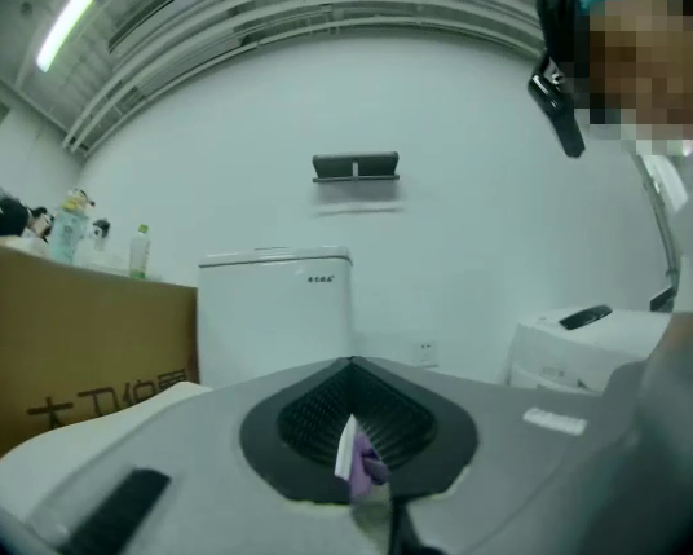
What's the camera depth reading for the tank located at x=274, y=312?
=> Close to 14.3 inches.
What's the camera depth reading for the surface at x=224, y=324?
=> Close to 14.7 inches.
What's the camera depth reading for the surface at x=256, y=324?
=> Close to 14.4 inches.
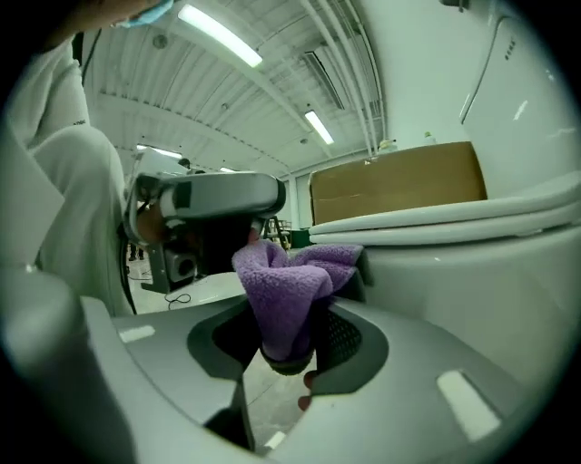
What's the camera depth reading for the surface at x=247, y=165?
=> Close to 174.6 inches.
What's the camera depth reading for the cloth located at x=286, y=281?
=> Close to 3.1 inches.
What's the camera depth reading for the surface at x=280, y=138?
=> Close to 128.1 inches.
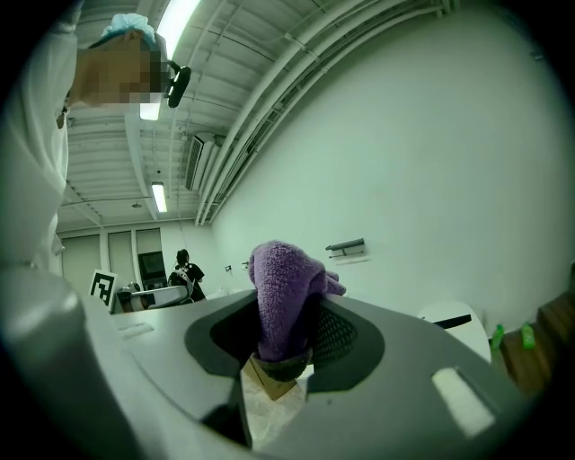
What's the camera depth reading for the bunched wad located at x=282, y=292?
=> Close to 3.2 inches.
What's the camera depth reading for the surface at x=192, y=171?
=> Close to 73.4 inches.
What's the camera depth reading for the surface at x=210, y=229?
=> Close to 158.5 inches.
